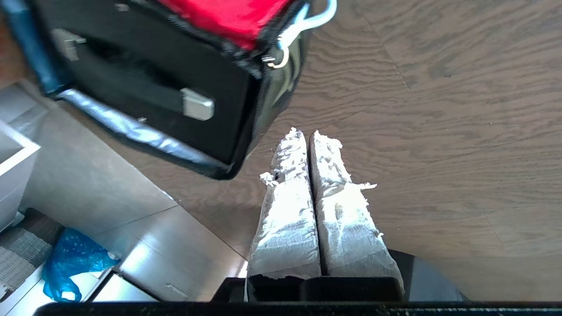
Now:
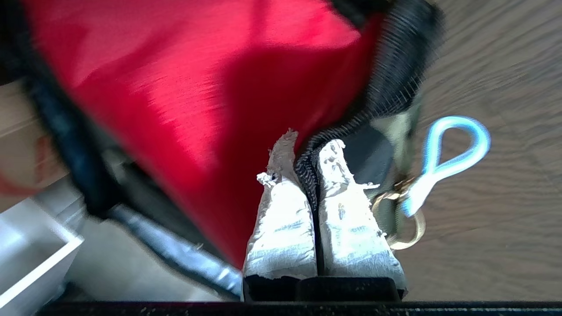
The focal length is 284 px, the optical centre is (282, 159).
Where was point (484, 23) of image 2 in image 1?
out of view
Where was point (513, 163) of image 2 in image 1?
[374, 56]
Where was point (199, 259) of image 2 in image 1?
[144, 133]
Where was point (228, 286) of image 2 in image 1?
[168, 151]
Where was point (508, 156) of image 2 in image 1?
[371, 51]
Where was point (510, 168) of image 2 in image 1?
[373, 61]
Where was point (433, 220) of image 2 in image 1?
[330, 108]
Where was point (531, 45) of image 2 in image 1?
out of view
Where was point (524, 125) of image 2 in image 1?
[378, 25]
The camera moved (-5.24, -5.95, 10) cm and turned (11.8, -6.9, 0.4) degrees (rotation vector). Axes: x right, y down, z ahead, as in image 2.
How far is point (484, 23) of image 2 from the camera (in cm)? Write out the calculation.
Same point in image 1: out of view, so can't triangulate
Depth by eye ~ 21.5 cm
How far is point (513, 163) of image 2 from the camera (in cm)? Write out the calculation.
Same point in image 1: (374, 56)
Lens distortion: small
With the camera's turn undone = (374, 56) rotated by (-11.8, 6.9, -0.4) degrees = (407, 115)
Parallax in x = 407 - 513 = -106 px
Pixels from centre = 407 - 282 = 125 px
Depth = (focal length * move right - pixels from centre * move ahead) / parallax = (284 * (-5.24) - 125 * 10) / (-106) = (-1488.16 - 1250) / (-106) = -2738.16 / (-106) = 25.8 cm
